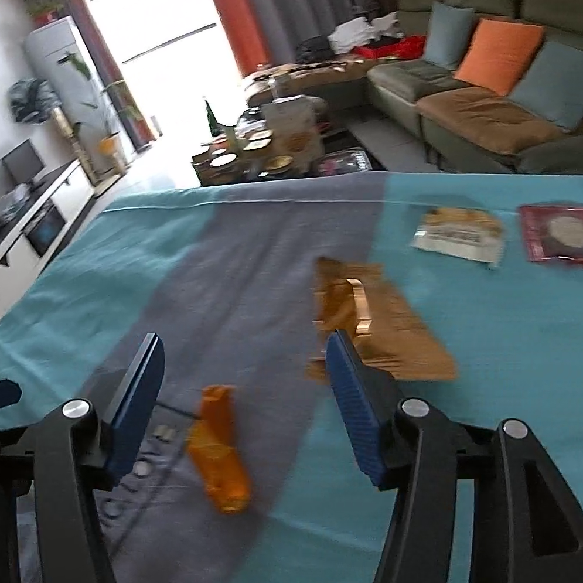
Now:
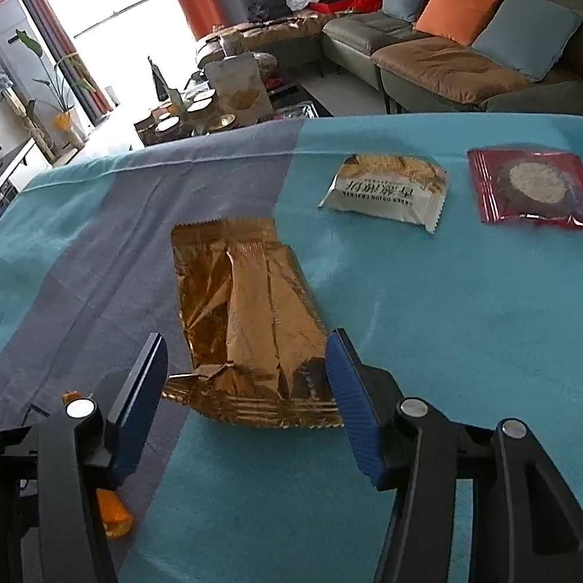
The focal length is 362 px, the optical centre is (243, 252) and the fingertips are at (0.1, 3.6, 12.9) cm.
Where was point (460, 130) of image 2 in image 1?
[511, 189]
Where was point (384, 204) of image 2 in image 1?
[459, 246]
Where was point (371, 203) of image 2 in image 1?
[449, 245]
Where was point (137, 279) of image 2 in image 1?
[256, 297]
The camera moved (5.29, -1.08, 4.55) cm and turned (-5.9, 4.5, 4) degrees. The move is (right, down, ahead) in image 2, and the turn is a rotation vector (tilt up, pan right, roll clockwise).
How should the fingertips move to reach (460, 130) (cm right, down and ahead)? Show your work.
Same point in image 1: (511, 189)
Lens distortion: too large to triangulate
Estimated depth ≈ 19.1 cm
Right of the camera ≈ 13.8 cm
Down from the camera ≈ -7.7 cm
Offset = (right, down, depth) - fingertips = (13.8, -7.7, 19.1) - (0.1, 3.6, 12.9) = (13.7, -11.3, 6.2) cm
Between the fingers? no
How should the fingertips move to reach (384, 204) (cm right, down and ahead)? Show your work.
Same point in image 1: (459, 246)
Lens distortion: too large to triangulate
Estimated depth ≈ 16.3 cm
Right of the camera ≈ 6.8 cm
Down from the camera ≈ -2.3 cm
Offset = (right, down, depth) - fingertips = (6.8, -2.3, 16.3) - (0.1, 3.6, 12.9) = (6.7, -5.9, 3.4) cm
Between the fingers? no
